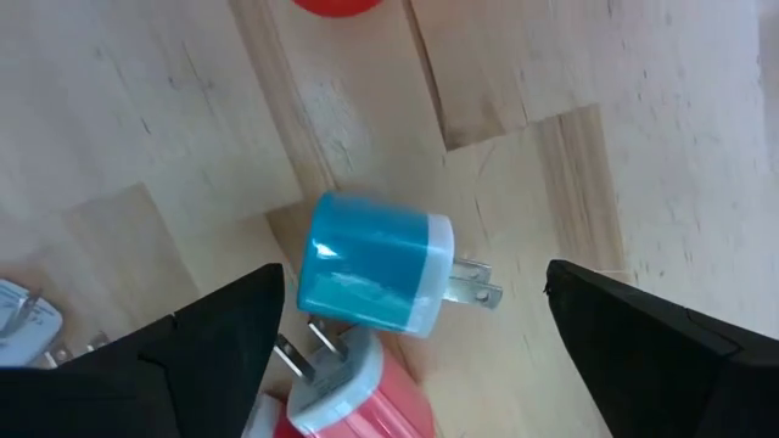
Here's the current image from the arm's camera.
Distance from the end of the fingers to the pink plug @ (x=353, y=408), please. Measure in cm.
That's about 3.8 centimeters.
Distance from the end of the fingers to the small teal plug @ (x=370, y=282), please. Measure in cm.
That's about 1.9 centimeters.
